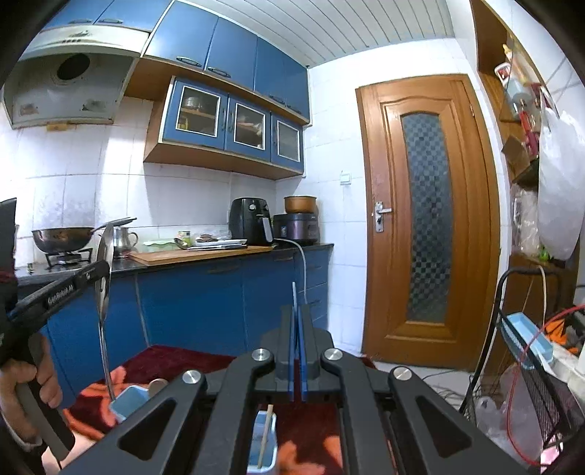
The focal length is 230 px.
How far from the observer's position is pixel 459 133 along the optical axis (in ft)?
2.984

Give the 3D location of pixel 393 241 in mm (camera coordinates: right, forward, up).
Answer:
(590, 1223, 70)

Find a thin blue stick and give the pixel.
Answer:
(293, 296)

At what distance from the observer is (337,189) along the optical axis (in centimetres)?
150.6

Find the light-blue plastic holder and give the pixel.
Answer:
(126,402)

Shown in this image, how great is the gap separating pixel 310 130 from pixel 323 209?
660 millimetres

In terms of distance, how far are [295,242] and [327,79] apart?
138.0 centimetres

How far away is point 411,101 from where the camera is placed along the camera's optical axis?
40.76 inches

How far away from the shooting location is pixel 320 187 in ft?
5.213

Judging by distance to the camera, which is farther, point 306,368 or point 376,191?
point 376,191

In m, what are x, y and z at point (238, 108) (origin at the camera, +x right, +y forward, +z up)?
(-0.325, 1.114, 0.870)

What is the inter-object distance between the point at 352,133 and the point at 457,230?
0.949 meters

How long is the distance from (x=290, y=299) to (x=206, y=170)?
0.984 metres

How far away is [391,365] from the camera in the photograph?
126.0 centimetres

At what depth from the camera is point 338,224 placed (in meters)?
1.532

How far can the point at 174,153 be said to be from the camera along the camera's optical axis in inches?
38.51

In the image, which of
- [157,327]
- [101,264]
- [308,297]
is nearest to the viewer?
[101,264]

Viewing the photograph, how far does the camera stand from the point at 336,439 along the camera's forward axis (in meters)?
0.236

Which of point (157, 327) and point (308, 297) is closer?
point (157, 327)
